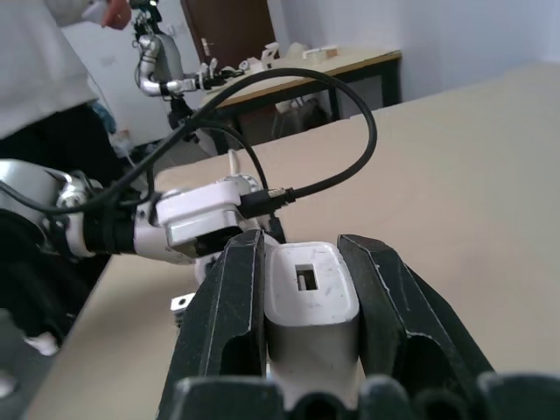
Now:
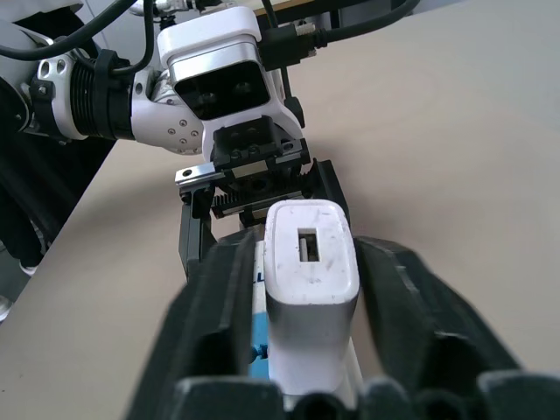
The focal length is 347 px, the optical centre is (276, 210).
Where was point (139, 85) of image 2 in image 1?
[142, 212]
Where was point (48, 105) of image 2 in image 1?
[63, 234]
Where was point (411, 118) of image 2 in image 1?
[389, 222]
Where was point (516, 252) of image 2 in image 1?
hidden
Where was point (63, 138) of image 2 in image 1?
[74, 257]
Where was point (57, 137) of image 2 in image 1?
[68, 256]
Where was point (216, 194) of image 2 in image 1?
hidden
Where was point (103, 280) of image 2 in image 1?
[103, 396]
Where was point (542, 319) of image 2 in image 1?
out of view
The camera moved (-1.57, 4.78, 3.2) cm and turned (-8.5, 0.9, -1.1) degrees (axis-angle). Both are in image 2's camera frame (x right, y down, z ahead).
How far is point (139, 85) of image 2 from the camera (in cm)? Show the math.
Same point in image 1: (142, 212)
Lens distortion: small
Without the rotation = (142, 212) rotated by (8.5, -0.9, 1.1) degrees = (135, 157)
Shift in y = 157 − 85 = 72 px
Pixels from centre = 157 − 210 = -53 px
Depth = (focal length × move down − pixels from centre × move ahead) / shift = (347 × 4.78 − (-53) × 3.2) / 72 = (1658.66 − (-169.6)) / 72 = 1828.26 / 72 = 25.4 cm
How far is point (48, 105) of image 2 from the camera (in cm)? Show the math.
Same point in image 1: (63, 234)
Lens distortion: small
Without the rotation = (63, 234) rotated by (8.5, -0.9, 1.1) degrees = (55, 178)
Shift in y = 178 − 105 = 73 px
Pixels from centre = 178 − 210 = -32 px
Depth = (focal length × move down − pixels from centre × move ahead) / shift = (347 × 4.78 − (-32) × 3.2) / 73 = (1658.66 − (-102.4)) / 73 = 1761.06 / 73 = 24.1 cm
